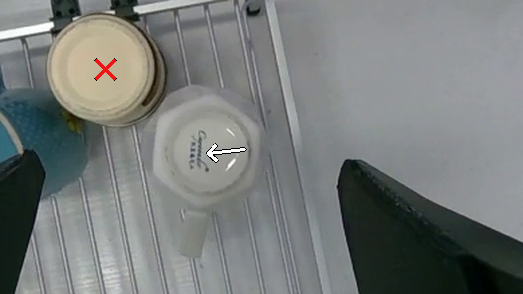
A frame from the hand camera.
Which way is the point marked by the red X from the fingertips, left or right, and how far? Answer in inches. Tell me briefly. Estimate: 2.3 inches to the left.
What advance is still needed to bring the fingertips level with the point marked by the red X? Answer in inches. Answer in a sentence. The point marked by the red X is 5.3 inches ahead.
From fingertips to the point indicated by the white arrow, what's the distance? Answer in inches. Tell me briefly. roughly 5.5 inches
